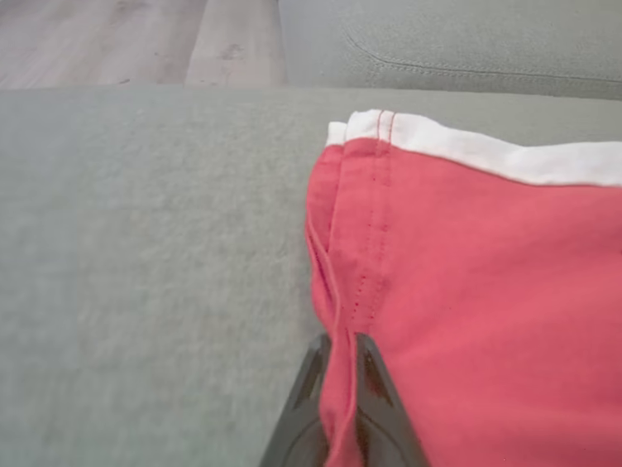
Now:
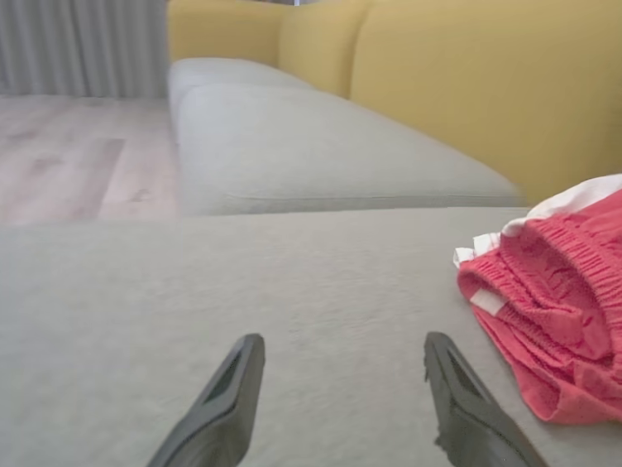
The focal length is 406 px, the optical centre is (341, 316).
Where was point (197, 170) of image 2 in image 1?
[324, 18]
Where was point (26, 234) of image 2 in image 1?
[135, 99]
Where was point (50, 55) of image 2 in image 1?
out of view
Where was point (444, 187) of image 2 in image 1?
out of view
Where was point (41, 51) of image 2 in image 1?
out of view
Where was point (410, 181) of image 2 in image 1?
out of view
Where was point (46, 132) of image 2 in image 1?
out of view
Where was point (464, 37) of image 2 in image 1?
out of view
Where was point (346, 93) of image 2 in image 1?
out of view
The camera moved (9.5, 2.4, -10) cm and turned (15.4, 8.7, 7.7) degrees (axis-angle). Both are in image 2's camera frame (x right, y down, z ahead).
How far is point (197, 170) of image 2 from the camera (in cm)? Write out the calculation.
In image 1: (324, 18)
Lens distortion: too large to triangulate
Depth: about 65.5 cm
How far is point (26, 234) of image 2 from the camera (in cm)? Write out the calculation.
In image 1: (135, 99)
Lens distortion: too large to triangulate
Depth: about 29.2 cm
